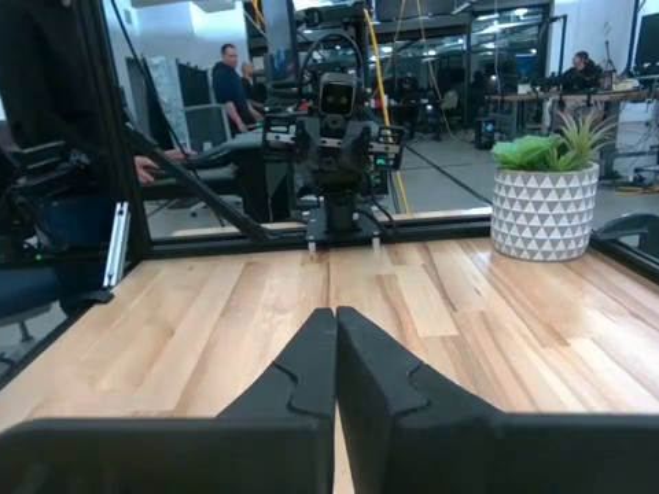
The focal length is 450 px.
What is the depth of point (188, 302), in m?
0.605
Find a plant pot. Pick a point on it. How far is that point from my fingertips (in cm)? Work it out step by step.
Where the fingertips would meet: at (336, 325), depth ≈ 10.9 cm
Plant pot: at (541, 201), depth ≈ 59.3 cm
Forward = object depth − fingertip depth = 59.3 − 10.9 = 48.4 cm
Right of the fingertips ≈ 32.4 cm
Down from the fingertips ≈ -8.5 cm
Straight-line distance = √(forward² + right² + down²) = √(48.4² + 32.4² + (-8.5)²) = 58.9 cm
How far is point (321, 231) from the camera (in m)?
0.769
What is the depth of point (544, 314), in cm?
48.1
